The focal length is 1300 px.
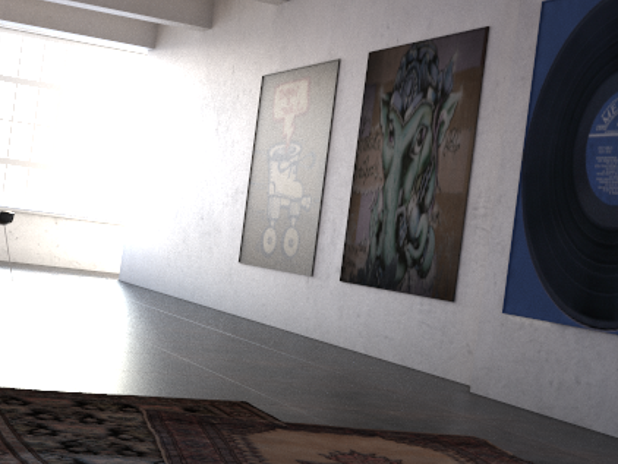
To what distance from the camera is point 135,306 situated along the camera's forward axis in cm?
1395

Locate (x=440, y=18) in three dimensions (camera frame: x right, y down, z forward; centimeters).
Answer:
(108, -175, 1064)

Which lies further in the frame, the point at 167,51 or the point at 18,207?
the point at 18,207

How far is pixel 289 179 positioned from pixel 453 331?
4.17 metres

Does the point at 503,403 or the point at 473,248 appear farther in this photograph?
the point at 473,248

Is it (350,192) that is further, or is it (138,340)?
(350,192)

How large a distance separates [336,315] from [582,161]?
4.39 m

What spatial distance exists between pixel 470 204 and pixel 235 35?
6850 millimetres

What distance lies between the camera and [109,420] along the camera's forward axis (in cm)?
565

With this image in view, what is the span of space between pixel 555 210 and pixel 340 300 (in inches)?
157

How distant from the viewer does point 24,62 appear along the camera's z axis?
21.9 metres

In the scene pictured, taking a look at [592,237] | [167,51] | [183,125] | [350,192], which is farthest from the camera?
[167,51]

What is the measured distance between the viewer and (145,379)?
7.44 meters

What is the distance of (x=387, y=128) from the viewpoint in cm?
1134

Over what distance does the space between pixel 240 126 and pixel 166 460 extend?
35.1ft

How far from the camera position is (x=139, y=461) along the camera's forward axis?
470cm

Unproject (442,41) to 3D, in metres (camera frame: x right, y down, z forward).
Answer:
(1.09, -1.55, 10.52)

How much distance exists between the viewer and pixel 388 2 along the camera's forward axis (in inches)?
459

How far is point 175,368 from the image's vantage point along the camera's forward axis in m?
8.25

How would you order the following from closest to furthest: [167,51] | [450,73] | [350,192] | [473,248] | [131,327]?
[473,248]
[450,73]
[131,327]
[350,192]
[167,51]

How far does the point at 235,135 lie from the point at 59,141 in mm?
7494

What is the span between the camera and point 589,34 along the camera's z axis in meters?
8.05

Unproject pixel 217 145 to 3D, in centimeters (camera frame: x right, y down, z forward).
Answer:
(-110, -105, 1602)
